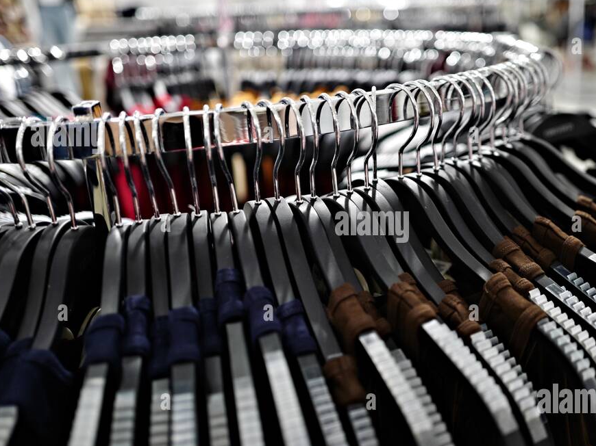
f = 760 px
Judging by the image, how wide do you think the hanger hook @ x=104, y=169 is?
(A) 1 centimeter
(B) 2 centimeters
(C) 4 centimeters
(D) 3 centimeters
C
Distance, the hanger hook @ x=104, y=169 to the chrome hanger hook @ x=54, y=168?
(A) 2 centimeters
(B) 7 centimeters
(C) 4 centimeters
C
What distance separates the brown fabric strap @ x=509, y=313 from the camera?
(A) 140 centimeters
(B) 98 centimeters
(C) 69 centimeters
(D) 48 centimeters
D
